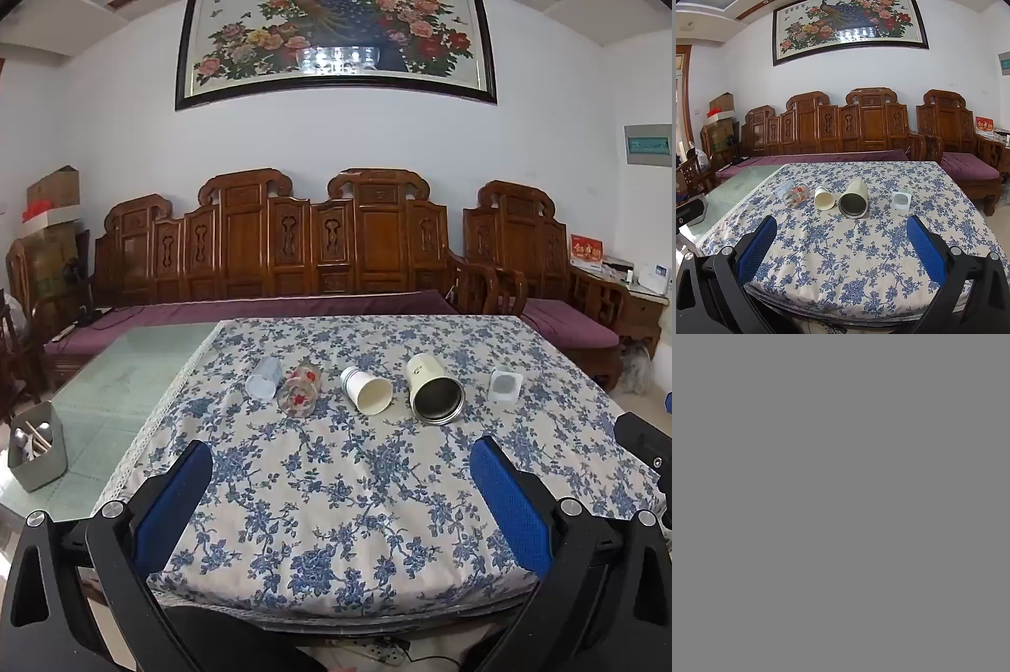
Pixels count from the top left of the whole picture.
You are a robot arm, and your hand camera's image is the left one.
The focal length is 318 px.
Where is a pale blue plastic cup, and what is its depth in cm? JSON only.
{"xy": [265, 378], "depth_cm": 58.0}
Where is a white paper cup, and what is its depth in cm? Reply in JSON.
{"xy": [368, 392], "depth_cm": 52.8}
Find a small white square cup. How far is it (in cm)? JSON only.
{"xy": [503, 385], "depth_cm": 55.1}
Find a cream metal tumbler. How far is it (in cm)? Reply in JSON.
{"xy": [434, 390], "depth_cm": 51.8}
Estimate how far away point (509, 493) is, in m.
0.08
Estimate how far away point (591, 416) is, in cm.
48.7
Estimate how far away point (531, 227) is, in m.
1.47
